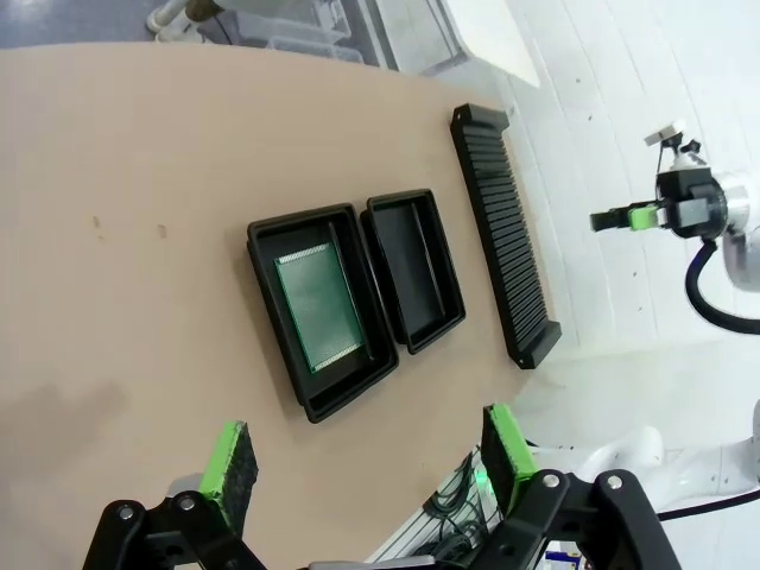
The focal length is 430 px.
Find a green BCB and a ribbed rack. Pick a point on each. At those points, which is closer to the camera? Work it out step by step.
Green BCB: at (318, 306), depth ~ 43.3 cm
Ribbed rack: at (506, 233), depth ~ 75.5 cm
Depths: 43.3 < 75.5
Answer: green BCB
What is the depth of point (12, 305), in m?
0.221
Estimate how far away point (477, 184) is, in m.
0.700
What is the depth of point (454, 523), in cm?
78.5
